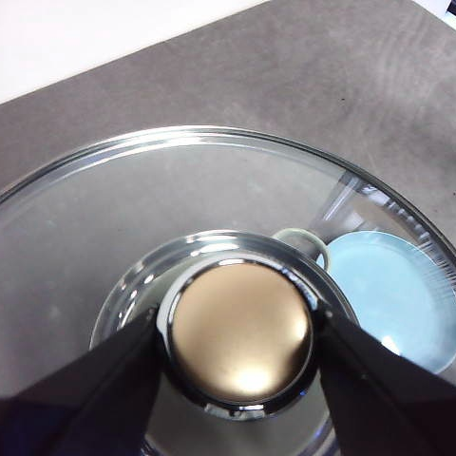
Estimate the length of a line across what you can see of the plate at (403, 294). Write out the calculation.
Real size ≈ 20.0 cm
Edge pixels: (359, 230), (445, 369)
Size in pixels = √((445 − 359)² + (369 − 230)²) = 163 px
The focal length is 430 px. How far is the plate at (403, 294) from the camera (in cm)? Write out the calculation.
Depth = focal length × real size ÷ size in pixels = 430 × 20.0 ÷ 163 = 52.8 cm
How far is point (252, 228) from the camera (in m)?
0.599
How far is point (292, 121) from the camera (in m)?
0.726
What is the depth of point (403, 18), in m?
0.927
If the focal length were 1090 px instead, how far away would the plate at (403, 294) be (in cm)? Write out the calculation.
Depth = focal length × real size ÷ size in pixels = 1090 × 20.0 ÷ 163 = 133.7 cm
